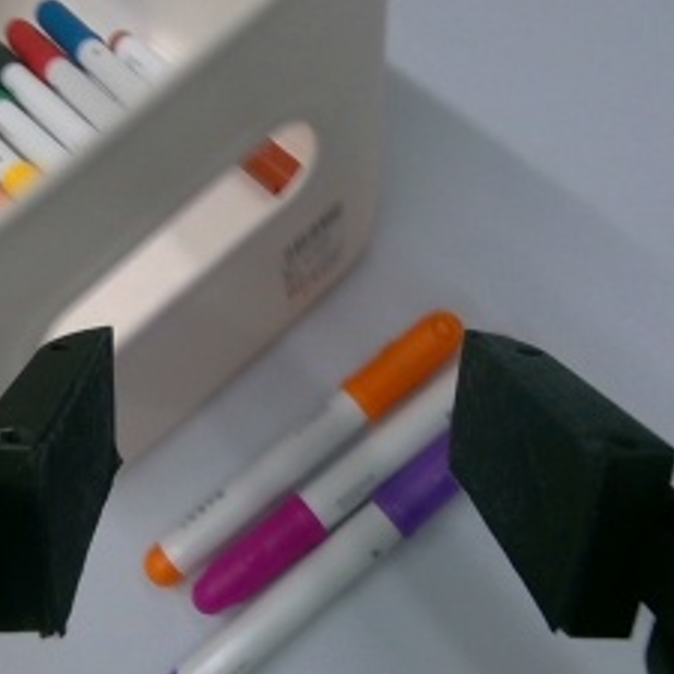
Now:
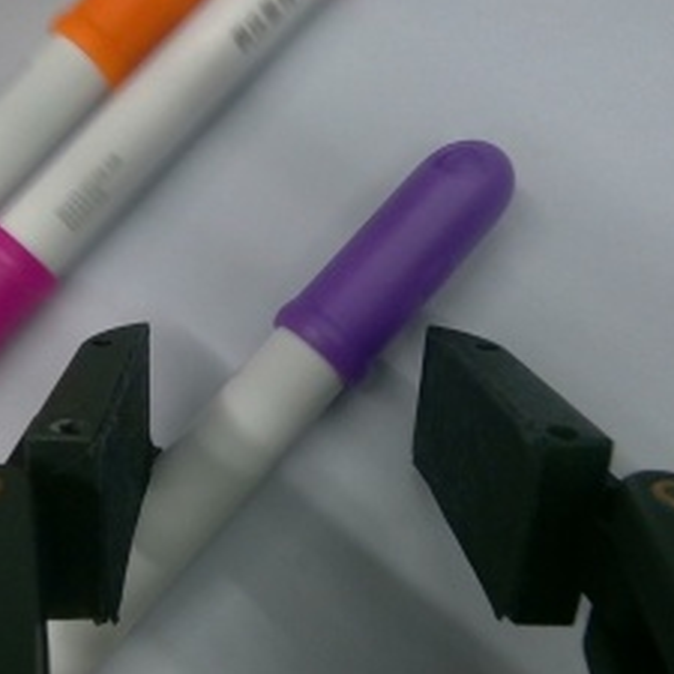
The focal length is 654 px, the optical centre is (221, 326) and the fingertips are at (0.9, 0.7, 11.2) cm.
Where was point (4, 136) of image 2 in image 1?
[308, 446]
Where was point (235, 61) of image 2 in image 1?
[443, 425]
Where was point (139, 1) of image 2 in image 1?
[392, 379]
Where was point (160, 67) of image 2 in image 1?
[400, 421]
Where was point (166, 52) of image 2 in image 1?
[404, 413]
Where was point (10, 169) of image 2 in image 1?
[309, 463]
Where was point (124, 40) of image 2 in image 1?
[380, 400]
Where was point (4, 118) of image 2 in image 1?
[309, 436]
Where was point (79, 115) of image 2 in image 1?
[351, 436]
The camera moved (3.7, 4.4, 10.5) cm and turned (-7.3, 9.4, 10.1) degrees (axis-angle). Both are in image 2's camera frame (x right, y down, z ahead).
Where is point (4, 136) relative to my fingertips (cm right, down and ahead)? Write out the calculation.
Match in image 1: (308, 446)
Lens distortion: small
Corrected for the turn = (308, 446) rotated by (7.3, -9.4, -10.1) degrees = (212, 354)
Shift in y = 354 - 136 = 218 px
Pixels from centre = 354 - 326 = 28 px
Depth = (focal length · move down - pixels from centre · move ahead) / shift = (654 · 4.4 - 28 · 10.5) / 218 = (2877.6 - 294) / 218 = 2583.6 / 218 = 11.9 cm
Right of the camera = (x - centre x) · depth / focal length = (4 - 221) · 11.9 / 654 = -3.9 cm
Down from the camera = (y - centre y) · depth / focal length = (136 - 326) · 11.9 / 654 = -3.5 cm
Offset = (right, down, depth) - fingertips = (-3.9, -3.5, 11.9) - (0.9, 0.7, 11.2) = (-4.8, -4.2, 0.7) cm
Between the fingers? no
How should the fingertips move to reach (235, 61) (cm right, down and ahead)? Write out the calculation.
Match in image 1: (443, 425)
Lens distortion: small
Corrected for the turn = (443, 425) rotated by (7.3, -9.4, -10.1) degrees = (334, 310)
Shift in y = 310 - 61 = 249 px
Pixels from centre = 310 - 326 = -16 px
Depth = (focal length · move down - pixels from centre · move ahead) / shift = (654 · 4.4 - (-16) · 10.5) / 249 = (2877.6 - (-168)) / 249 = 3045.6 / 249 = 12.2 cm
Right of the camera = (x - centre x) · depth / focal length = (235 - 221) · 12.2 / 654 = 0.3 cm
Down from the camera = (y - centre y) · depth / focal length = (61 - 326) · 12.2 / 654 = -4.9 cm
Offset = (right, down, depth) - fingertips = (0.3, -4.9, 12.2) - (0.9, 0.7, 11.2) = (-0.6, -5.6, 1.0) cm
Between the fingers? no
